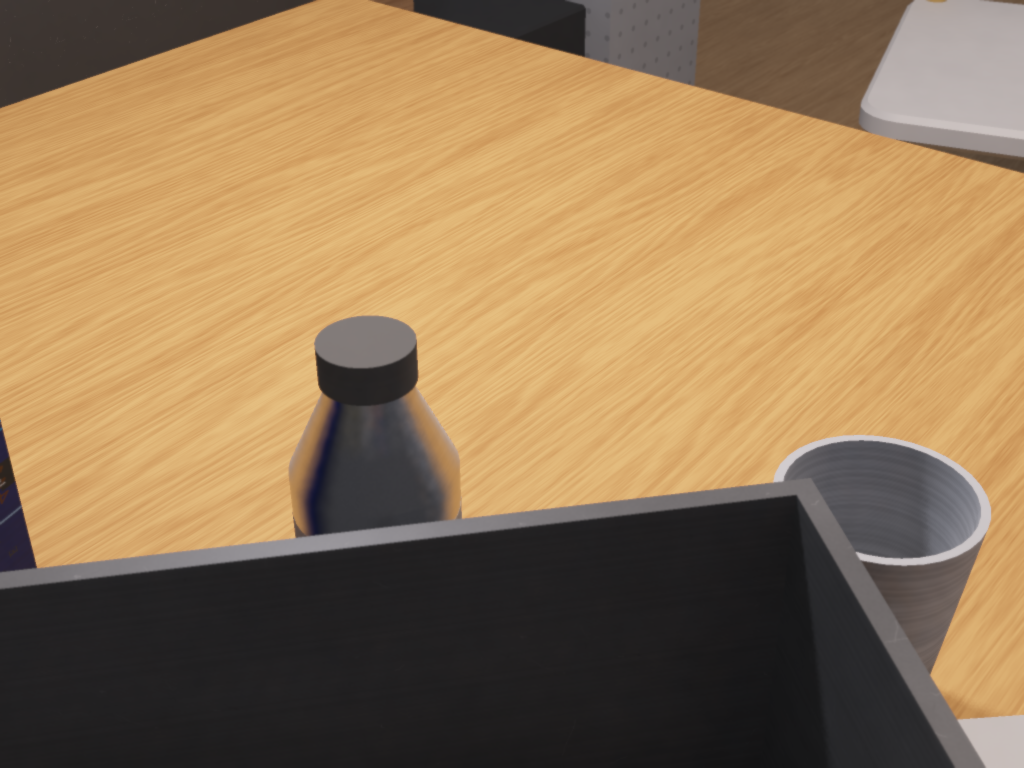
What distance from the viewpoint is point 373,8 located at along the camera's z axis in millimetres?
1133

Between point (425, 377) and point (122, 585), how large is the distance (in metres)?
0.31

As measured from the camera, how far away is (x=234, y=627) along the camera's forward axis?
377 mm

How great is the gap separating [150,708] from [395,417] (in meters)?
0.11

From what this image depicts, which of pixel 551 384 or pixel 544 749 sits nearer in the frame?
pixel 544 749

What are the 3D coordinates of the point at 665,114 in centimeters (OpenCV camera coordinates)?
(10.4, -18.2, 94.0)

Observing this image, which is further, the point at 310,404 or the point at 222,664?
the point at 310,404

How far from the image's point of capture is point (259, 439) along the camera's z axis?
621 mm

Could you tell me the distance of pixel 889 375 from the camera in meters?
0.66

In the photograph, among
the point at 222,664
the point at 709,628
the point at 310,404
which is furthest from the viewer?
the point at 310,404

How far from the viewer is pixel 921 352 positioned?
2.234ft

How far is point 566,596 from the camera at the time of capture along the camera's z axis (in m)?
0.39

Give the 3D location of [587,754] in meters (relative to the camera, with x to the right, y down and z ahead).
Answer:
(0.023, 0.115, 0.430)

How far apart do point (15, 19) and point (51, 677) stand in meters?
0.69

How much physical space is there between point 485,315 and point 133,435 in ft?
0.62

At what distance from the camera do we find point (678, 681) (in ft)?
1.38

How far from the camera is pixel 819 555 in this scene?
375mm

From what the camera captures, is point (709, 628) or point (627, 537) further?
point (709, 628)

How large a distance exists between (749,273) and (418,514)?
382 millimetres

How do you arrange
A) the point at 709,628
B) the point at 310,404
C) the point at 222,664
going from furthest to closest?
the point at 310,404 → the point at 709,628 → the point at 222,664

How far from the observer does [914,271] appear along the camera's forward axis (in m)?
0.75

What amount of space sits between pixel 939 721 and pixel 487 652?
0.13 meters

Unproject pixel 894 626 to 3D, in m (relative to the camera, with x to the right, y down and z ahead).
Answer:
(0.094, 0.060, 0.343)
